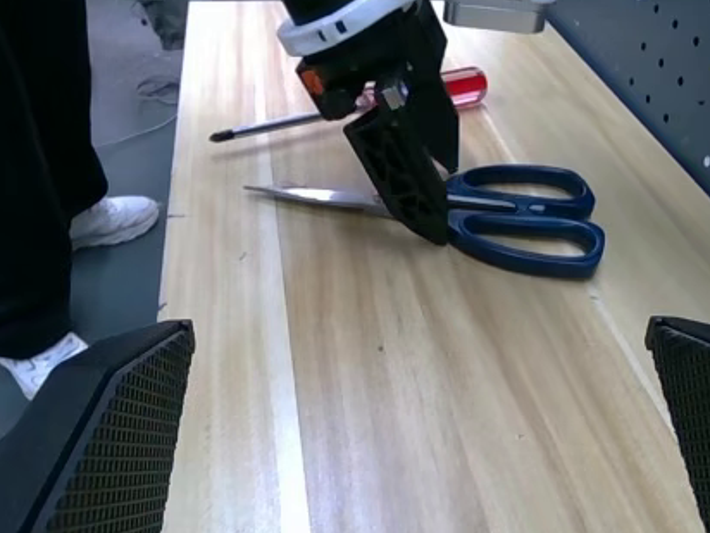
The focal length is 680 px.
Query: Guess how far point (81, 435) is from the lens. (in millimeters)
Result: 67 mm, roughly.
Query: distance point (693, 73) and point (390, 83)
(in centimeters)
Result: 20.2 cm
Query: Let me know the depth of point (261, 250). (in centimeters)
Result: Maybe 31.6 cm.
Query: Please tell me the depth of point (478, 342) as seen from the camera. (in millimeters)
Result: I'd say 283 mm.
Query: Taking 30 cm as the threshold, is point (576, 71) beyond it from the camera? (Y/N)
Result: Y
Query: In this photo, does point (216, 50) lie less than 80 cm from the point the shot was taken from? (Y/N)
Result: Y
